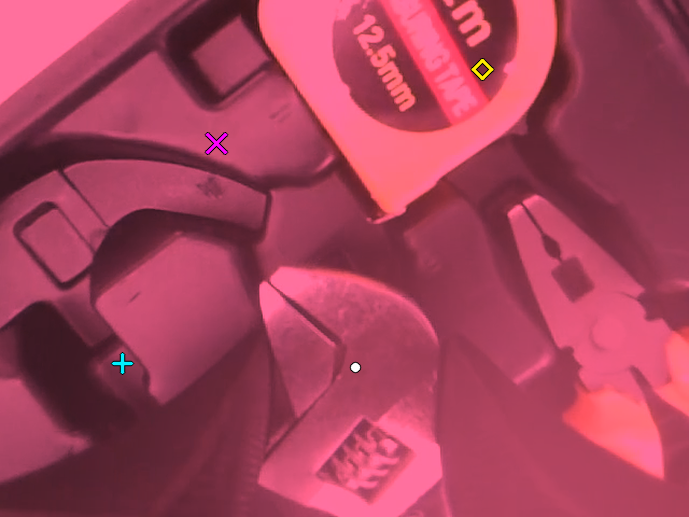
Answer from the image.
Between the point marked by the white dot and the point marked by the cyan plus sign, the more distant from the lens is the point marked by the cyan plus sign.
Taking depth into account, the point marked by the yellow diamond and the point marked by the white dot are 6.8 cm apart.
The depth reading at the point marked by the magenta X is 12.2 cm.
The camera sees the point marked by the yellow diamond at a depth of 11.5 cm.
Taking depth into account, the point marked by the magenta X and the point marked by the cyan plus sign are 6.7 cm apart.
